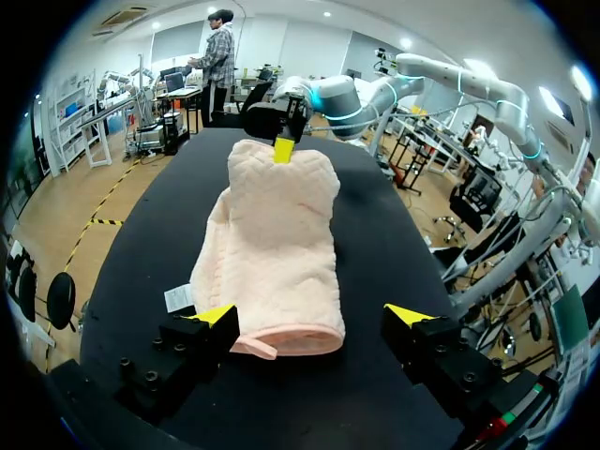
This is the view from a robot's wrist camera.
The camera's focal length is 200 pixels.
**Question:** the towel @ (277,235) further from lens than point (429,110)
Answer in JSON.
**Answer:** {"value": false}

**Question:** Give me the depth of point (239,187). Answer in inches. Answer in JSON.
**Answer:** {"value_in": 10.2}

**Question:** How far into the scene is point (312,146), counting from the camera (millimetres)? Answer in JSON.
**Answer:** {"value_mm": 642}

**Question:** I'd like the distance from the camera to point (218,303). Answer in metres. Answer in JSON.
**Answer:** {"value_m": 0.226}

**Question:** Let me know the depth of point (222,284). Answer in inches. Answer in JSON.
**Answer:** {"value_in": 9.5}

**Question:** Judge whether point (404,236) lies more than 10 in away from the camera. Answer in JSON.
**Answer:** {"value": true}

